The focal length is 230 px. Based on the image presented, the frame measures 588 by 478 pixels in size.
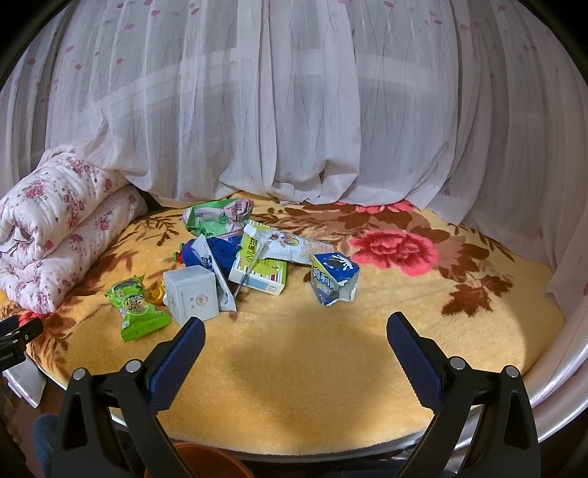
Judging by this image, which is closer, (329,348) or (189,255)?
(329,348)

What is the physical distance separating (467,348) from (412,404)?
0.102 meters

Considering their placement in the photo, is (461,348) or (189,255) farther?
(189,255)

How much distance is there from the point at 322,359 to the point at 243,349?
89 mm

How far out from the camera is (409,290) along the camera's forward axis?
336 mm

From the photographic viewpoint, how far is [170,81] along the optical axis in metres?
0.433

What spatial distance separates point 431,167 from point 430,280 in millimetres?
412

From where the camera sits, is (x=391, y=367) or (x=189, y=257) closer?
(x=391, y=367)

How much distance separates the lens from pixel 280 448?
14.9 cm

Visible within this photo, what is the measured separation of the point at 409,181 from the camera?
0.594 metres

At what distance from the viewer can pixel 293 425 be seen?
16.2cm

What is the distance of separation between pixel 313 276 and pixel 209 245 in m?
0.166

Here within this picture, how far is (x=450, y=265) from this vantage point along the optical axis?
386 millimetres

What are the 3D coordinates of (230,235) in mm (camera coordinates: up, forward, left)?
(41, 441, 132)

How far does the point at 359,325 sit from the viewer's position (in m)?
0.267

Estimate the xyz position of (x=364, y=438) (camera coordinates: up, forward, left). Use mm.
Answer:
(-160, 142, -60)

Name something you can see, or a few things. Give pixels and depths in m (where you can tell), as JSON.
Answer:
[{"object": "torn blue carton", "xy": [333, 279], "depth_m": 0.296}, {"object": "white box", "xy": [193, 296], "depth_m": 0.266}, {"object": "rolled floral quilt", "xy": [55, 228]}, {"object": "crumpled green bag", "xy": [213, 219], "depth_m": 0.423}, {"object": "green snack wrapper", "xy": [138, 307], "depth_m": 0.245}, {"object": "orange-brown bucket", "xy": [210, 462]}]

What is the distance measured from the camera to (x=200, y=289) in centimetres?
27.1
